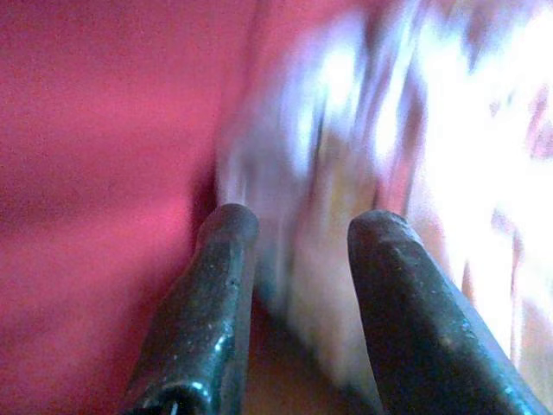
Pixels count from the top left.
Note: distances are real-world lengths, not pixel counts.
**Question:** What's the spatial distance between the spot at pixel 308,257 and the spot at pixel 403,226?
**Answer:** 23.3 cm.

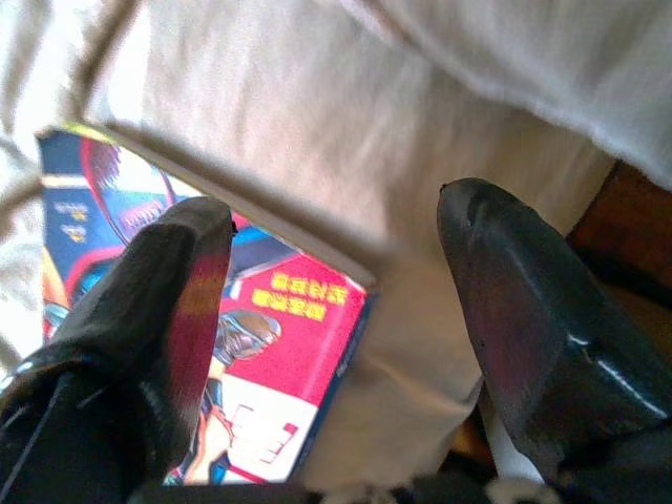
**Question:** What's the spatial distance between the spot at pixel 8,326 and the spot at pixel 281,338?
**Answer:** 18.7 cm.

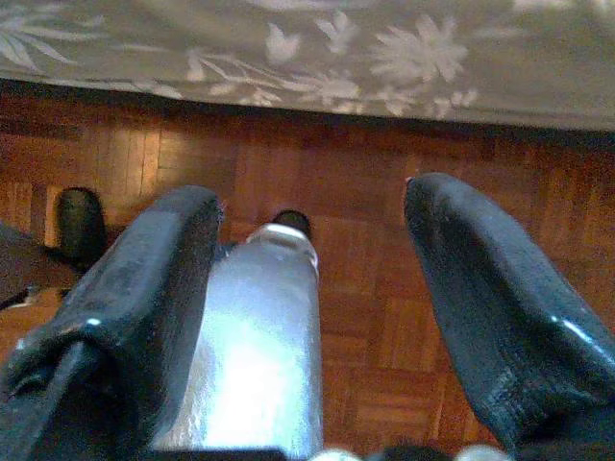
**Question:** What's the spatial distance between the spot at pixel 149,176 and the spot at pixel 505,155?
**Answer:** 62.4 cm.

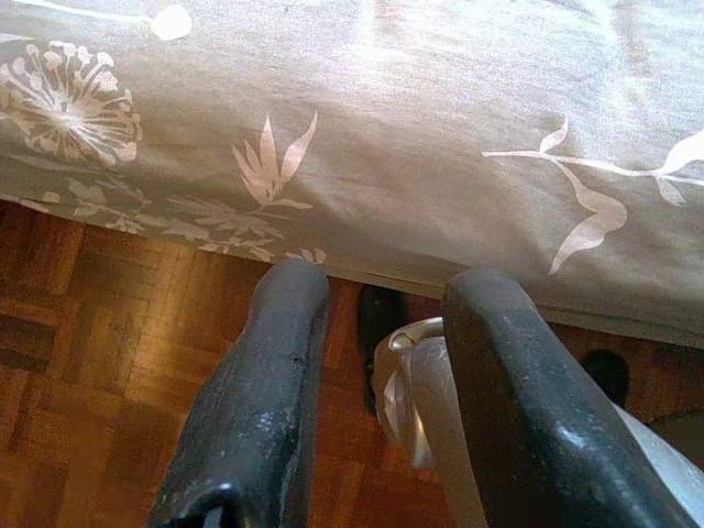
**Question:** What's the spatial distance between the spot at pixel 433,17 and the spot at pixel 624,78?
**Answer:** 10.3 cm.

